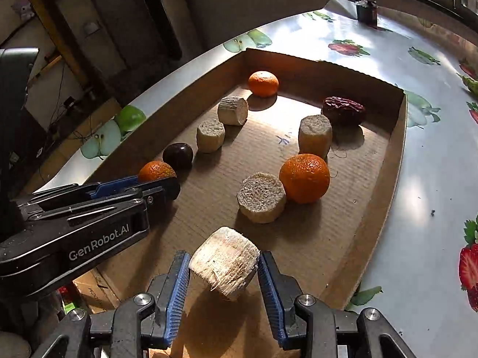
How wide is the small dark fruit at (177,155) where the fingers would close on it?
I'd put it at 0.027 metres.
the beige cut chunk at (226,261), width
Approximately 0.030 metres.
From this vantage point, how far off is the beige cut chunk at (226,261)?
I'd say 0.101 metres.
